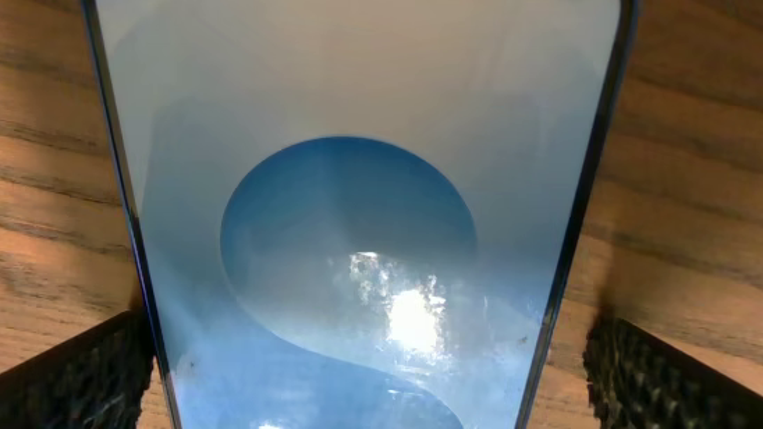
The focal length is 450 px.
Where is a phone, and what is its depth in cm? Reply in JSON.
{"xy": [359, 78], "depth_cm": 6.9}
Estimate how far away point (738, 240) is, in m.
0.085
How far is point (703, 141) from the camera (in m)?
0.077
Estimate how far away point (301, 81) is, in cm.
6.9
